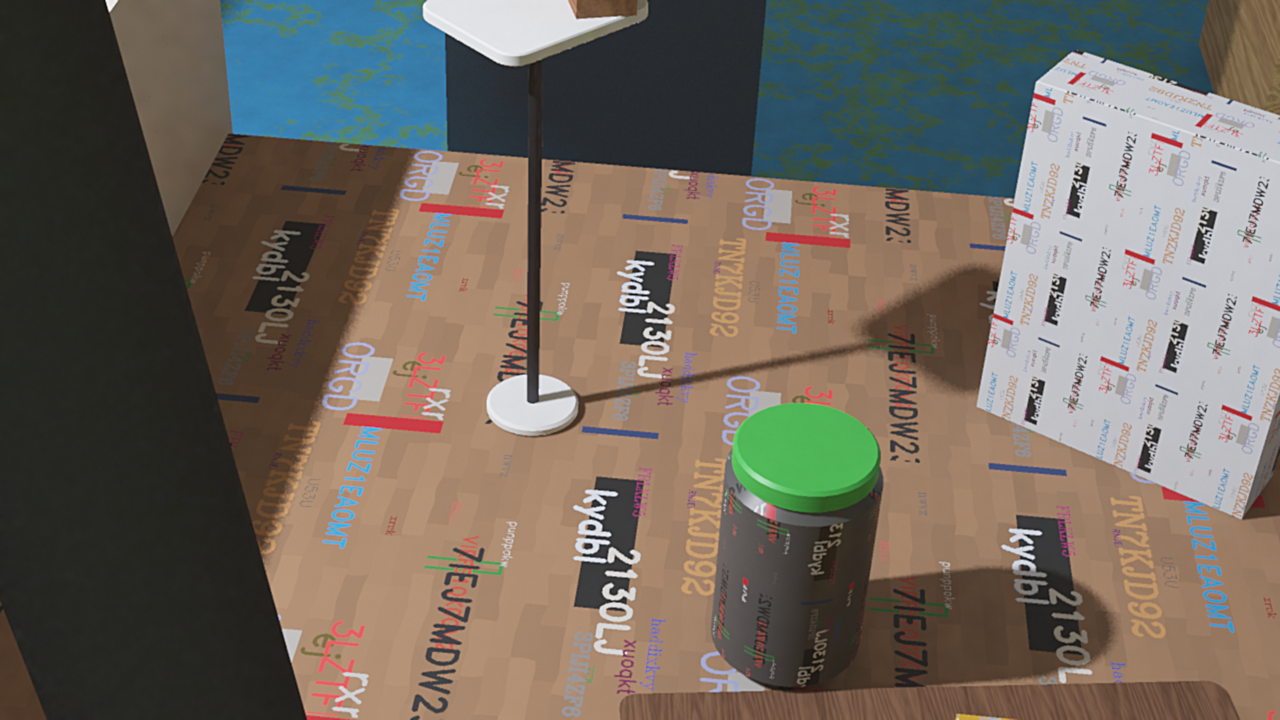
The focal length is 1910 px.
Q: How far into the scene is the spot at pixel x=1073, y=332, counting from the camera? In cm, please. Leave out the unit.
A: 125.4
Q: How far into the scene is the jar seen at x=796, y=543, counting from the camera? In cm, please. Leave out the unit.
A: 103.4
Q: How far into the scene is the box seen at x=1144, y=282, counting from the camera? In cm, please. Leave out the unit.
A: 120.4
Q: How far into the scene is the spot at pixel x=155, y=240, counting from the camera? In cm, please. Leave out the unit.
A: 51.9
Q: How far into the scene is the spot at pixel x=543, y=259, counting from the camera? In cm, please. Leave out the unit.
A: 146.0
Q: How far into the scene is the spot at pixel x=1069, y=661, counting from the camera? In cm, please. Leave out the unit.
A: 113.5
